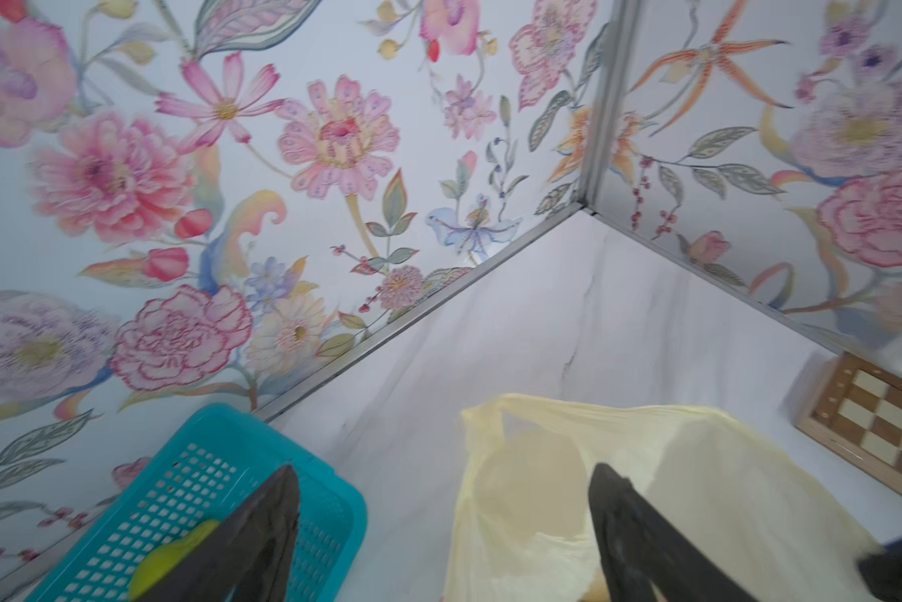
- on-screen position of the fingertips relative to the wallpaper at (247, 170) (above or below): below
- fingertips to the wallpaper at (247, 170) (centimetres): 39.1
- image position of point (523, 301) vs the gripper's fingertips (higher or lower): higher
